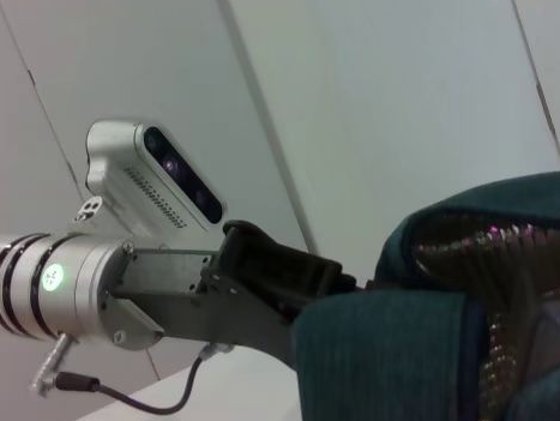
Q1. Need the farther of the spot at [486, 60] and the spot at [555, 5] from the camera.
A1. the spot at [486, 60]

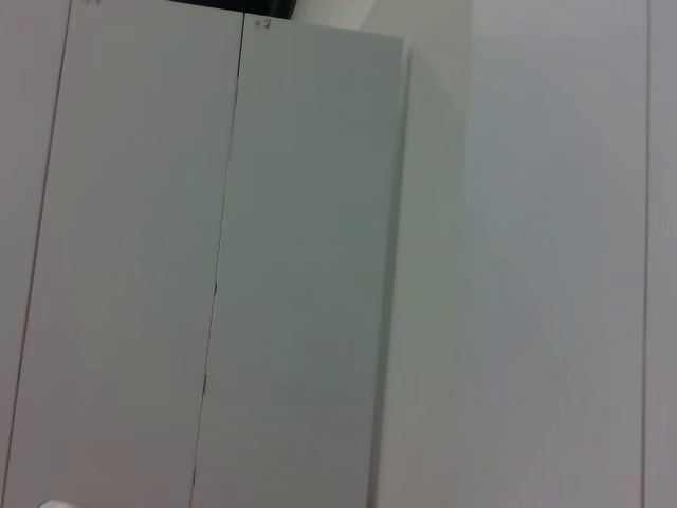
Q2. Need the farther of the spot at [279, 472] and the spot at [544, 294] from the camera.
A2. the spot at [279, 472]

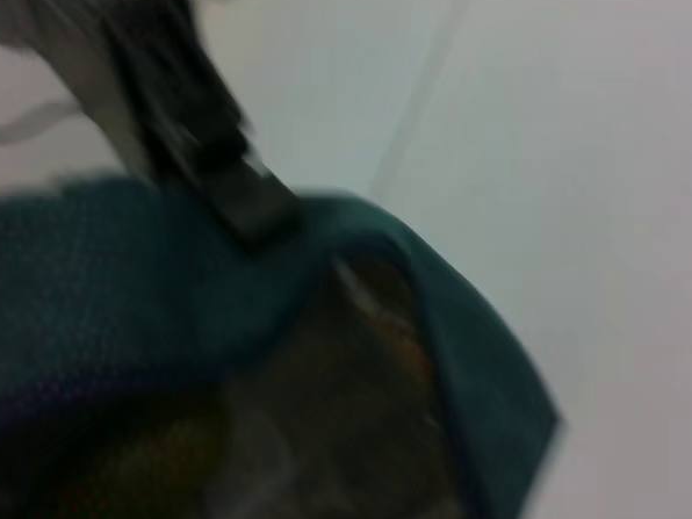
Q3. Need the farther of the spot at [480, 144] and the spot at [427, 30] from the camera.
A3. the spot at [427, 30]

